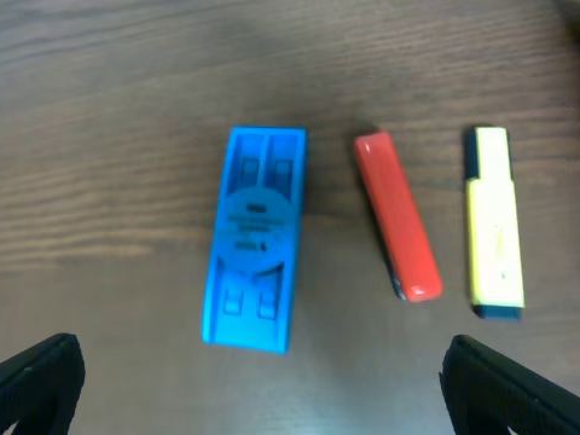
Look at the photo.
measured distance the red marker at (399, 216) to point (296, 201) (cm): 6
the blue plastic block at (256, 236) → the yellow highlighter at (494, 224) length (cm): 14
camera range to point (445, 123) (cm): 27
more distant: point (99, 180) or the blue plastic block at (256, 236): point (99, 180)
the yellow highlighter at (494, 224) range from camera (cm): 24
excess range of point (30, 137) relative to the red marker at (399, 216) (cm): 9
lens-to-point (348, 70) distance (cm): 29
